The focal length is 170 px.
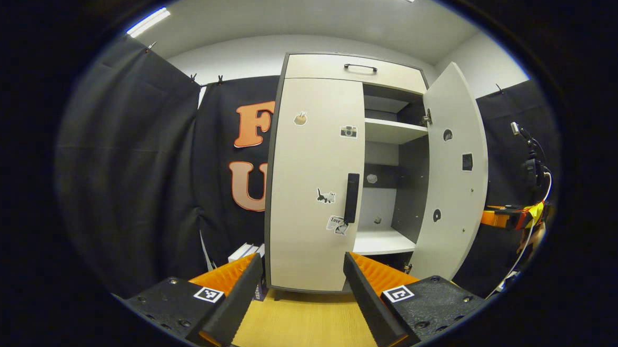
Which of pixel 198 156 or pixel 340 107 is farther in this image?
pixel 198 156

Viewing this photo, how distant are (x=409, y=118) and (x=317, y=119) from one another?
425 mm

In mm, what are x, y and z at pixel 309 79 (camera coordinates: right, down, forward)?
(5, -356, 479)

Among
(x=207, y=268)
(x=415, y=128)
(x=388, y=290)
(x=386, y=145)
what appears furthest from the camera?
(x=207, y=268)

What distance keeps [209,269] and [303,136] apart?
49.45 inches

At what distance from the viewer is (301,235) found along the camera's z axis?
47.3 centimetres

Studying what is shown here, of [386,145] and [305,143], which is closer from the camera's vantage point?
[305,143]

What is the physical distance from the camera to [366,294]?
7.4 centimetres

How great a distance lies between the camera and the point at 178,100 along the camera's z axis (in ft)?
2.329

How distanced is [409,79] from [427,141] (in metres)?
0.273

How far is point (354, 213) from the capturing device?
0.432 meters

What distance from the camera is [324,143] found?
47.0cm

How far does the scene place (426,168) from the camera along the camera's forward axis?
47.8 centimetres

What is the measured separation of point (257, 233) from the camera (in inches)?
38.29

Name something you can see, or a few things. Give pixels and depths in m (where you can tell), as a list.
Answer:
- white ceiling (295, 13)
- pale wall (242, 60): 0.986 m
- floor (306, 324)

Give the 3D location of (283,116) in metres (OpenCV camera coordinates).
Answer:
(-0.075, -0.195, 0.481)

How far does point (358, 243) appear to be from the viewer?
1.802ft

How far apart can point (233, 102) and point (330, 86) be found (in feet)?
2.577
